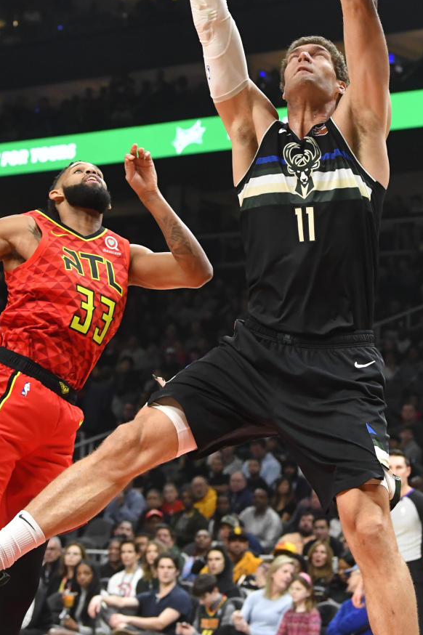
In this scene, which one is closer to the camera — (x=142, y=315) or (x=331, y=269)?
(x=331, y=269)

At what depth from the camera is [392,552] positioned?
12.1 feet

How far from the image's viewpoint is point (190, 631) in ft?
34.7

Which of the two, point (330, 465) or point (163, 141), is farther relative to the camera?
point (163, 141)

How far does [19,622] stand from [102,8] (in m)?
26.4

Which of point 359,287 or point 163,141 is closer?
point 359,287

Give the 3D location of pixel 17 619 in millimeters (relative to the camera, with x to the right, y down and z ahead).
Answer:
(-746, 1158, 4754)

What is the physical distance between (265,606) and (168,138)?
1053 cm

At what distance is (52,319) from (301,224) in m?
1.26

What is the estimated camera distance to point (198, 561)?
38.5 feet

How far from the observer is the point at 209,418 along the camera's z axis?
153 inches

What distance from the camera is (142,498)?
49.3ft

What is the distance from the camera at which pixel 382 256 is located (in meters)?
21.8

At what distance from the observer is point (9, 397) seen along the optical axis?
4.72 metres

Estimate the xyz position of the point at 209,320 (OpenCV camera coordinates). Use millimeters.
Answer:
(-31, 55, 21189)

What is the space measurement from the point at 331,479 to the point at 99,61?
65.1ft

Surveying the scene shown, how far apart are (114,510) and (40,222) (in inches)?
417

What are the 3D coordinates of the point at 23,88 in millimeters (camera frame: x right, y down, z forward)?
(-3638, -4440, 23630)

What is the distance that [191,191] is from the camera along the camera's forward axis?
26527 millimetres

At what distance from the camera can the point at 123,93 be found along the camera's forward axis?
2337 centimetres

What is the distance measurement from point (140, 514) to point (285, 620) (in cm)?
497

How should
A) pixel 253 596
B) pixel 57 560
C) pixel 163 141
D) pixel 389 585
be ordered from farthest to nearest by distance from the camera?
pixel 163 141
pixel 57 560
pixel 253 596
pixel 389 585

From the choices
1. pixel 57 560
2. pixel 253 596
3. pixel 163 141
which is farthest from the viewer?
pixel 163 141
